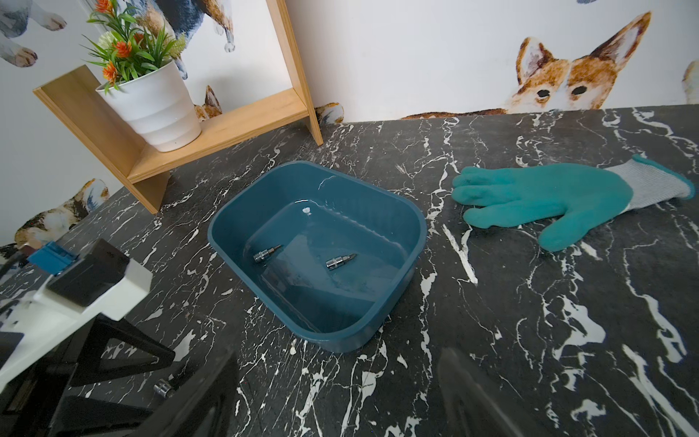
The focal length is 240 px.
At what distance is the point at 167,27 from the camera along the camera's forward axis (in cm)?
60.1

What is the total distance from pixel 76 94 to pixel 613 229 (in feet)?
2.486

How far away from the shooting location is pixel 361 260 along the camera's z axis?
298 mm

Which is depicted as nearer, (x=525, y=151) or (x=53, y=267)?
(x=53, y=267)

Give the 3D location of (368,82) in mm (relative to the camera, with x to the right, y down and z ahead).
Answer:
(62, -277, 522)

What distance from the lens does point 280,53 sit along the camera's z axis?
545mm

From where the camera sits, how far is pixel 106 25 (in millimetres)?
365

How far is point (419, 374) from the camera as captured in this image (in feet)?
0.694

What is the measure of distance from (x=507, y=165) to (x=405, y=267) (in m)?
0.261

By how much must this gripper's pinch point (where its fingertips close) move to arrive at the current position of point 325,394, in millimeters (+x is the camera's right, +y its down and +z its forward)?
(-13, 93, 123)

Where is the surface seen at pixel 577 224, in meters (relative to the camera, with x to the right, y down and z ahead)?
(0.243, 0.003, 0.248)

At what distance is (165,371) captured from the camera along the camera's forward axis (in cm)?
26.6

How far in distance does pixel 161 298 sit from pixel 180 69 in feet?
2.032

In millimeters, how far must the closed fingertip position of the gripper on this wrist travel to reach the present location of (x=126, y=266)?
184

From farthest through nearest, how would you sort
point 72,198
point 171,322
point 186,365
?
point 72,198 > point 171,322 > point 186,365

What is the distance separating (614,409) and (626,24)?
476 millimetres

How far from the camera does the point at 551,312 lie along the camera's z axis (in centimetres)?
22.0

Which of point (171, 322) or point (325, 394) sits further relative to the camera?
point (171, 322)

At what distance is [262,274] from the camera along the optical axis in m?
0.317

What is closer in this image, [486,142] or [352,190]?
[352,190]

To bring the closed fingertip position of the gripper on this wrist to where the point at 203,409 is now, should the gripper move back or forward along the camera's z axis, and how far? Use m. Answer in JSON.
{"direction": "back", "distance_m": 0.022}

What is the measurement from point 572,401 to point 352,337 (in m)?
0.166

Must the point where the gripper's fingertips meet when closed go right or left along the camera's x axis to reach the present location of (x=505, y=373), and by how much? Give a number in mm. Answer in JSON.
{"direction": "right", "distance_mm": 134}

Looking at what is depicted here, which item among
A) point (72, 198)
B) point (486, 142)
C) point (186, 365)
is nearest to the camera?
point (186, 365)

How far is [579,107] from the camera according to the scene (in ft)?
1.386

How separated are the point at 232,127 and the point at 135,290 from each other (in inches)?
15.72

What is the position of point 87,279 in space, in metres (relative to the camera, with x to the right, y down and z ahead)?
(-0.171, 0.037, 0.165)
